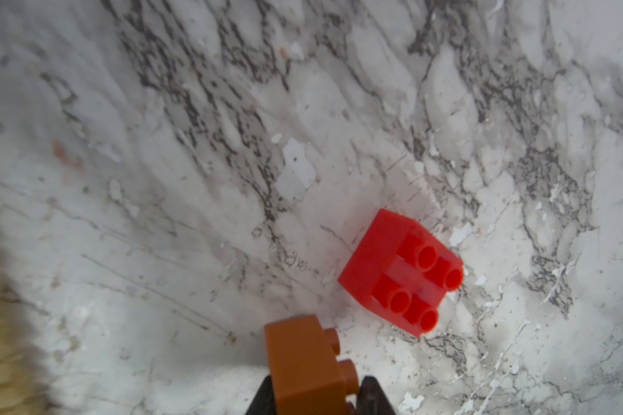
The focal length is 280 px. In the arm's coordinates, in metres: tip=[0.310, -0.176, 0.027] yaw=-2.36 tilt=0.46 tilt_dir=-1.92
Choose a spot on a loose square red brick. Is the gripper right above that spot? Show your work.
Loose square red brick: at (401, 269)
Spot straight below the gripper: (316, 387)
Error right in the picture ≈ 0.027 m
Error up in the picture ≈ 0.039 m
Picture right, in the arm's axes = (cos(yaw), sin(yaw)) = (cos(-2.36), sin(-2.36)) = (-0.710, -0.704)
Picture up, in the arm's axes = (-sin(yaw), cos(yaw)) = (0.704, -0.710)
Move = error right * picture right + error up * picture up = 0.027 * (-0.710, -0.704) + 0.039 * (0.704, -0.710) = (0.008, -0.047) m
Goal = tip + move = (0.310, -0.176) + (0.008, -0.047) = (0.318, -0.223) m
Length of the move = sqrt(0.008^2 + (-0.047)^2) = 0.048 m
Lined up (within 0.02 m)? 0.048 >= 0.02, so no
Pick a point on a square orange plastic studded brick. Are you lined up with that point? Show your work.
Square orange plastic studded brick: at (303, 363)
Spot straight below the gripper: (316, 387)
Error right in the picture ≈ -0.007 m
Error up in the picture ≈ 0.017 m
Picture right, in the arm's axes = (cos(yaw), sin(yaw)) = (cos(-2.36), sin(-2.36)) = (-0.710, -0.704)
Picture up, in the arm's axes = (-sin(yaw), cos(yaw)) = (0.704, -0.710)
Move = error right * picture right + error up * picture up = -0.007 * (-0.710, -0.704) + 0.017 * (0.704, -0.710) = (0.017, -0.007) m
Goal = tip + move = (0.310, -0.176) + (0.017, -0.007) = (0.327, -0.183) m
Length of the move = sqrt(0.017^2 + (-0.007)^2) = 0.018 m
Lined up (within 0.02 m)? 0.018 < 0.02, so yes
